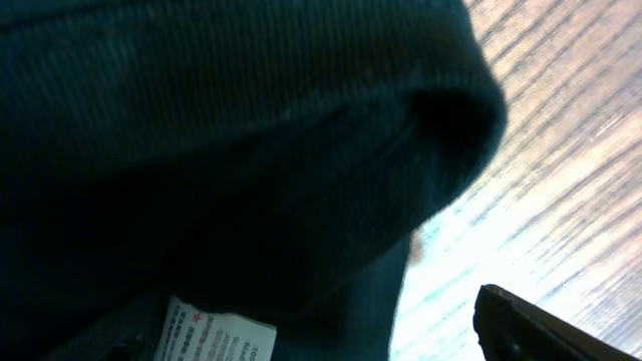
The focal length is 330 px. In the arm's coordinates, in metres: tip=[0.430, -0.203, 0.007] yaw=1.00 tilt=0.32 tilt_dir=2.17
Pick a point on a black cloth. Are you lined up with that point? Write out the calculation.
Black cloth: at (222, 130)
Spot straight below the gripper: (316, 290)
Gap right in the image ≈ -0.026 m
Gap up in the image ≈ 0.048 m
Image right, in the arm's axes = (cos(yaw), sin(yaw)) = (cos(1.00), sin(1.00)) = (0.540, 0.841)
Image up, in the arm's axes = (-sin(yaw), cos(yaw)) = (-0.841, 0.540)
Move = gap right × image right + gap up × image up = -0.026 × (0.540, 0.841) + 0.048 × (-0.841, 0.540) = (-0.054, 0.004) m
Target = tip + move = (0.430, -0.203) + (-0.054, 0.004) = (0.376, -0.199) m
Distance to move = √((-0.054)² + 0.004²) = 0.054 m
Lined up (within 0.02 m)? 0.054 ≥ 0.02, so no
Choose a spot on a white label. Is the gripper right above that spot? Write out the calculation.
White label: at (215, 329)
Spot straight below the gripper: (316, 290)
Gap right in the image ≈ -0.031 m
Gap up in the image ≈ -0.014 m
Image right, in the arm's axes = (cos(yaw), sin(yaw)) = (cos(1.00), sin(1.00)) = (0.540, 0.841)
Image up, in the arm's axes = (-sin(yaw), cos(yaw)) = (-0.841, 0.540)
Move = gap right × image right + gap up × image up = -0.031 × (0.540, 0.841) + (-0.014) × (-0.841, 0.540) = (-0.005, -0.034) m
Target = tip + move = (0.430, -0.203) + (-0.005, -0.034) = (0.425, -0.237) m
Distance to move = √((-0.005)² + (-0.034)²) = 0.034 m
Lined up (within 0.02 m)? 0.034 ≥ 0.02, so no
